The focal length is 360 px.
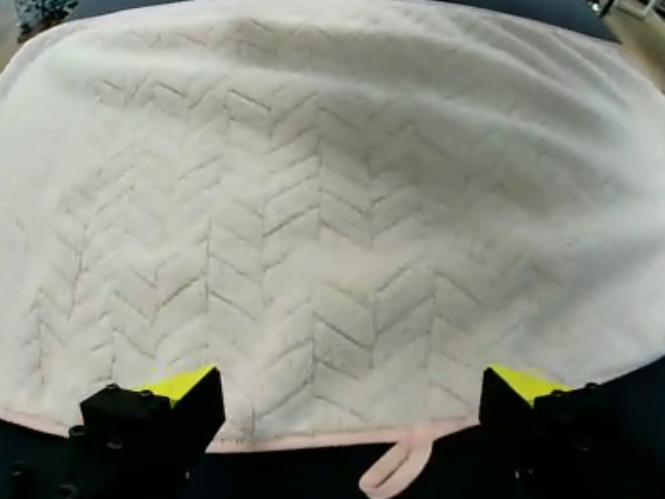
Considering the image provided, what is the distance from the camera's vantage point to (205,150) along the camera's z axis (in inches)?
7.07

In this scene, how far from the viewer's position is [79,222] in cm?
16.1

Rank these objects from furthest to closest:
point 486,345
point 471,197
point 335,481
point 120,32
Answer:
point 120,32, point 471,197, point 486,345, point 335,481

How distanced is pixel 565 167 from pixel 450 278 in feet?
0.388

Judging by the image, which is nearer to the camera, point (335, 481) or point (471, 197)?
point (335, 481)

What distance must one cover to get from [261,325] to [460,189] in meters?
0.123

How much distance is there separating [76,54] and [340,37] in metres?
0.218

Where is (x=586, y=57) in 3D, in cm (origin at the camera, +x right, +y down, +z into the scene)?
(24.3, -18.2, 23.9)

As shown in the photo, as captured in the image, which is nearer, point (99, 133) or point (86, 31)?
point (99, 133)

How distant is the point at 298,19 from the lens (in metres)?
0.215

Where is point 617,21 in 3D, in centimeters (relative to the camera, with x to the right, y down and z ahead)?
(193.7, -155.1, 144.9)

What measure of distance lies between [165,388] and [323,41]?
0.708 ft

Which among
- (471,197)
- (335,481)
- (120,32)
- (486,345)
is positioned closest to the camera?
(335,481)

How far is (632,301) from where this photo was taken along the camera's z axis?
0.164 meters

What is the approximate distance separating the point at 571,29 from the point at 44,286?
1.687 feet

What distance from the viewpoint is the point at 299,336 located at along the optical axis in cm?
15.1

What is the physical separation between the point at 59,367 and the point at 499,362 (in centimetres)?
21.9

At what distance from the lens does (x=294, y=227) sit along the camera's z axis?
16.8 centimetres

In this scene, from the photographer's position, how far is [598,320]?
160 millimetres

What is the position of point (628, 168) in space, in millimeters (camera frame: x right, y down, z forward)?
(228, -60, 199)

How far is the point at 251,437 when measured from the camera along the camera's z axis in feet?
0.445

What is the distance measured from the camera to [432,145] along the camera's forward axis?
18.7cm

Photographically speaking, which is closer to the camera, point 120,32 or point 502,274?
point 502,274
